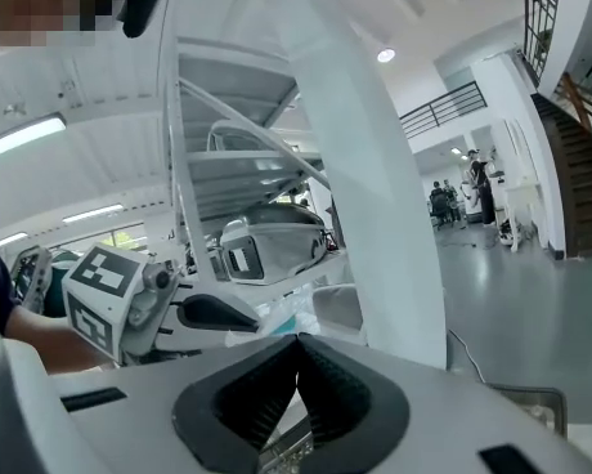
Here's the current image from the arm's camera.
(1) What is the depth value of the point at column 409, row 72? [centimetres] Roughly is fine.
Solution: It's roughly 373 centimetres from the lens.
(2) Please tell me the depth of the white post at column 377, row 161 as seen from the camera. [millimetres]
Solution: Estimated at 485 millimetres.
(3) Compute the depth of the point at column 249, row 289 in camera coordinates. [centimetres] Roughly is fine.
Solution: 54 centimetres from the camera.
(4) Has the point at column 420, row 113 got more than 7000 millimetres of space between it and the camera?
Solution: no
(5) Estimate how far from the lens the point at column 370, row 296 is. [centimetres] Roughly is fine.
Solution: About 60 centimetres from the camera.
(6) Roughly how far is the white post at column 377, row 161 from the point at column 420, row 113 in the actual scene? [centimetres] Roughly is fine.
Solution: I get 549 centimetres.
